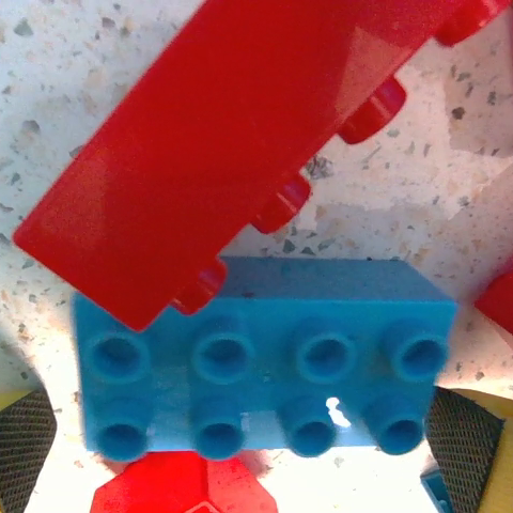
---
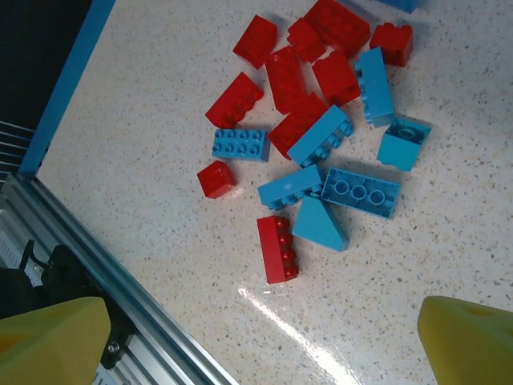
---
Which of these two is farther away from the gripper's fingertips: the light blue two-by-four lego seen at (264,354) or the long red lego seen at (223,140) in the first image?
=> the long red lego
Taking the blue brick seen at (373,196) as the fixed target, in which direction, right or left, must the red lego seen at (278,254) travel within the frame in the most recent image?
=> right
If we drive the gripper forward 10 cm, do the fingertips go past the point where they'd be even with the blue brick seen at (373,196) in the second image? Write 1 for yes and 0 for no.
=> 0
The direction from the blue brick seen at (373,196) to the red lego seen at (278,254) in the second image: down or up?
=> down
